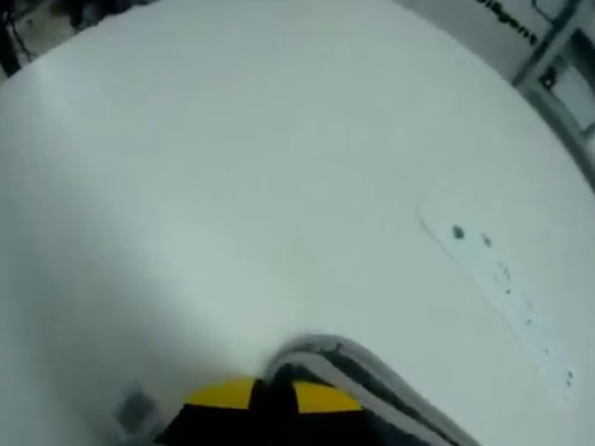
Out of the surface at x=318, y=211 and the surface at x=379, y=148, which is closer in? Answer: the surface at x=318, y=211
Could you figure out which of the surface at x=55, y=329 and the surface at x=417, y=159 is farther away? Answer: the surface at x=417, y=159
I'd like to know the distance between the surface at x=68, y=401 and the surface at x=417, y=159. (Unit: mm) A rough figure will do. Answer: approx. 286 mm
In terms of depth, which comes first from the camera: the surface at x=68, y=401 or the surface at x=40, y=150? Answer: the surface at x=68, y=401
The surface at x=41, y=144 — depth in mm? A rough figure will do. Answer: approx. 145 mm
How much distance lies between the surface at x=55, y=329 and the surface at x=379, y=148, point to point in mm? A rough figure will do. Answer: approx. 245 mm
